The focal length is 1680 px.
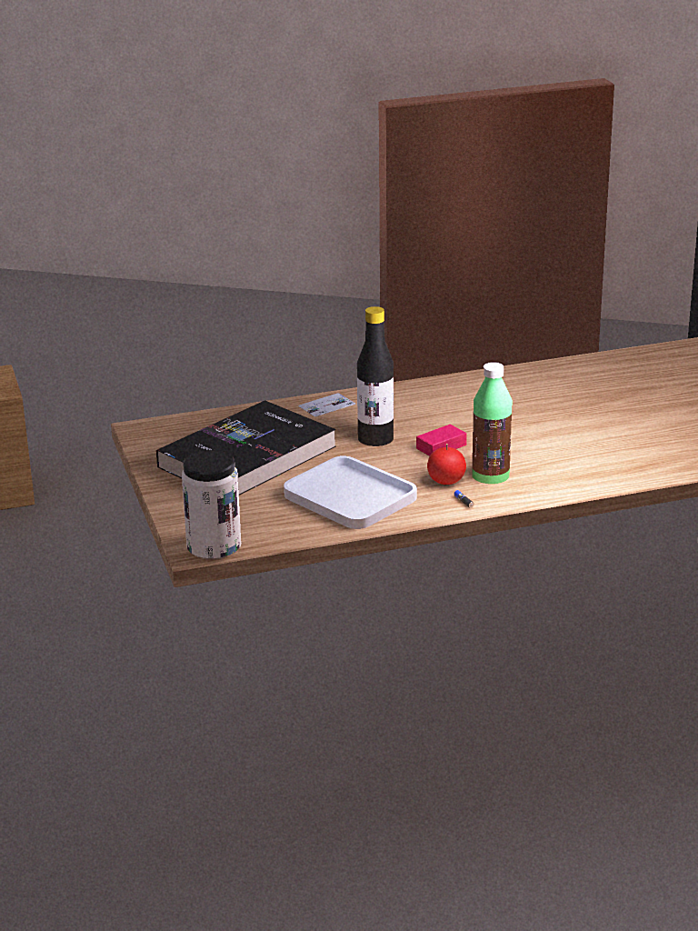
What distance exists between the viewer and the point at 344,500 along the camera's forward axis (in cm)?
262.3

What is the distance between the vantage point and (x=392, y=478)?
266.1cm

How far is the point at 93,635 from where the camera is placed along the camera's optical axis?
144.58 inches

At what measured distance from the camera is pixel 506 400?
2.62 meters

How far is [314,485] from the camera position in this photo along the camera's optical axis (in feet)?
8.76

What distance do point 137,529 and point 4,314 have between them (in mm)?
1479

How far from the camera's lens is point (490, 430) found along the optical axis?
2.62m

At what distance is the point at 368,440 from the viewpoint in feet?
9.15

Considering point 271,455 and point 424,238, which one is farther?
point 424,238

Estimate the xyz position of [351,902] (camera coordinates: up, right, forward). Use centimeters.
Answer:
(-75.9, 0.4, 292.4)

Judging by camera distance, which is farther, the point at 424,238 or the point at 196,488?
the point at 424,238

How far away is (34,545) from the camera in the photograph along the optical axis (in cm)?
401.8

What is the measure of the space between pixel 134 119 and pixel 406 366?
136.6 centimetres

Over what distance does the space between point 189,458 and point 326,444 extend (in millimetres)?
381

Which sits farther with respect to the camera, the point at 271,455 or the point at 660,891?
the point at 660,891

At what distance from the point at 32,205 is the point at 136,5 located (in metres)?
0.79

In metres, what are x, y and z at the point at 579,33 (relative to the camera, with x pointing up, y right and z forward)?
(1.234, 0.658, 4.806)
